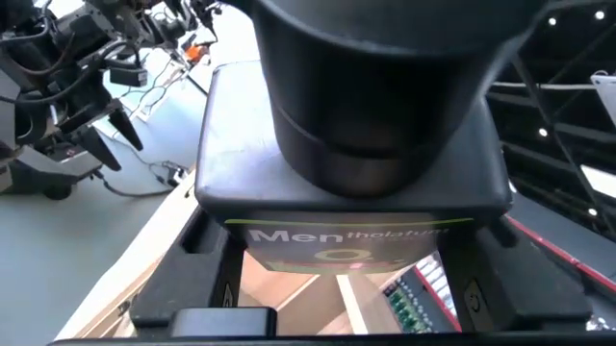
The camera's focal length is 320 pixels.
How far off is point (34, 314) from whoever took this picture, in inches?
Somewhere near 41.1 inches.
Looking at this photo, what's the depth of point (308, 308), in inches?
It's 33.9 inches away.
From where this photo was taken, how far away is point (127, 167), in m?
Point (127, 167) sits about 2.063 meters away.
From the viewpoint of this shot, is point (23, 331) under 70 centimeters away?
no
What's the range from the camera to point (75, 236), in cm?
About 137.8 centimeters from the camera.
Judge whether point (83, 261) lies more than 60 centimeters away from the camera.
yes
